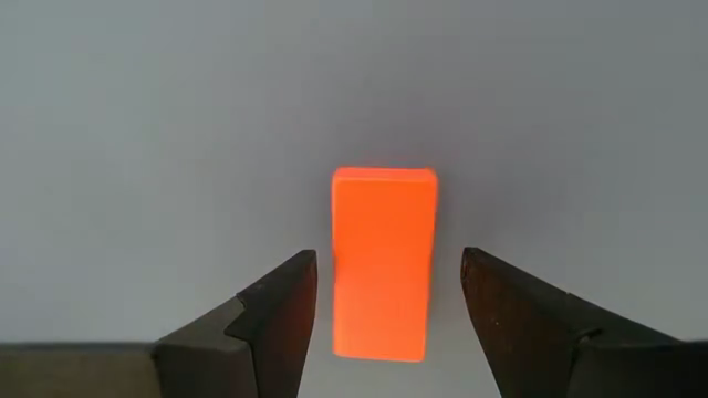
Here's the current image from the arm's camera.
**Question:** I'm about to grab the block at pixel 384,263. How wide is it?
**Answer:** around 3.0 cm

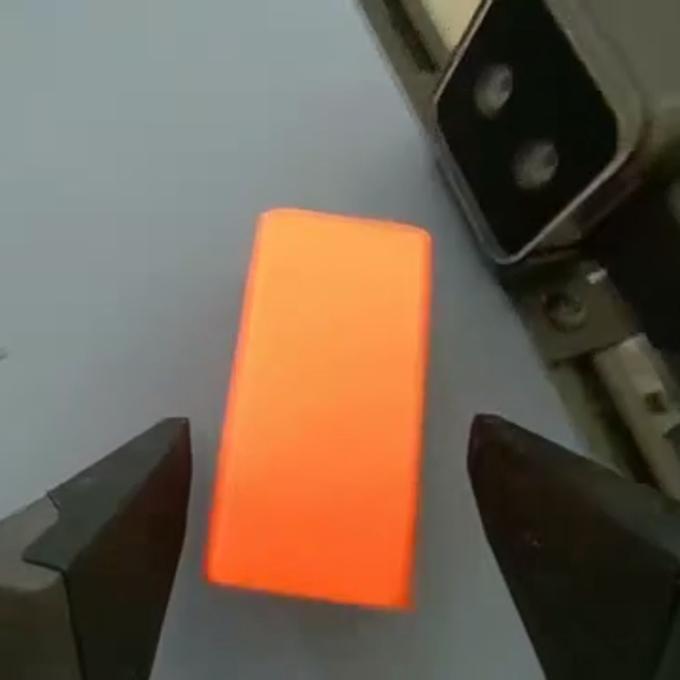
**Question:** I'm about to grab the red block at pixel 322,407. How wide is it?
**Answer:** around 3.1 cm

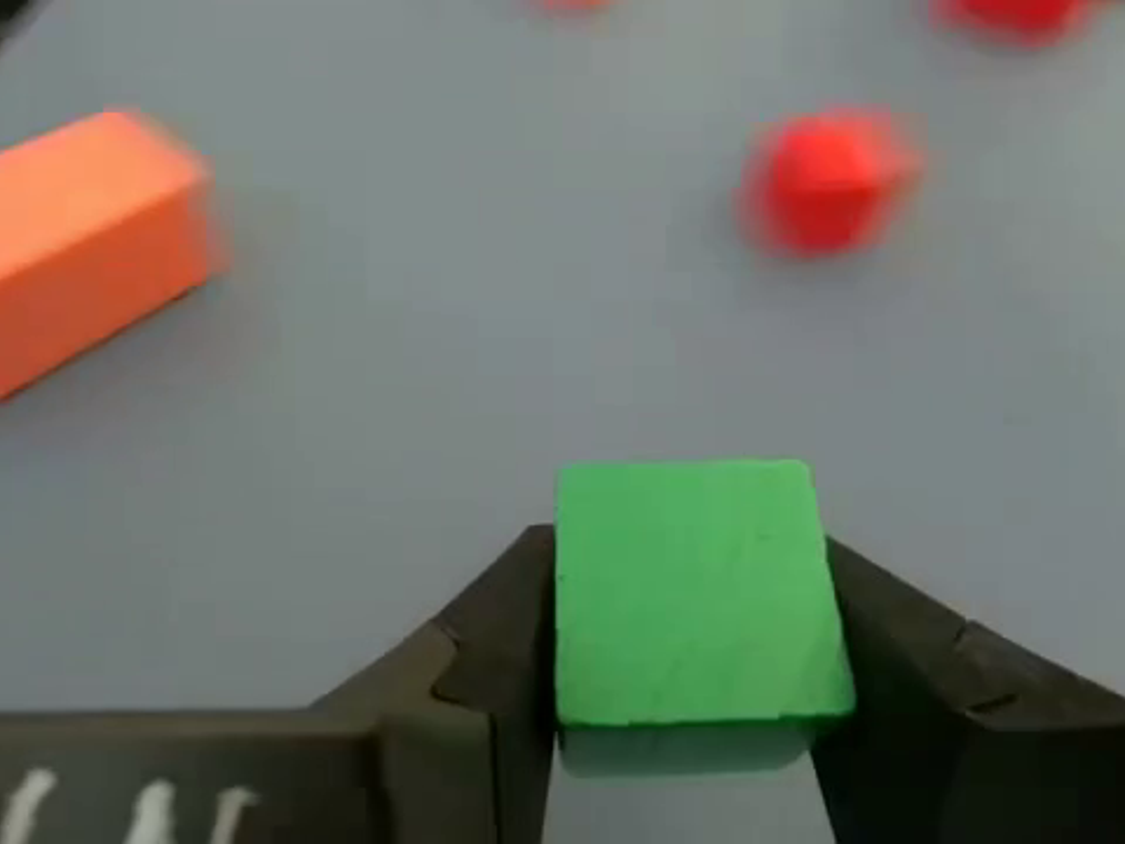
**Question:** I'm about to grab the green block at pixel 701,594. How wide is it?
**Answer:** around 3.1 cm

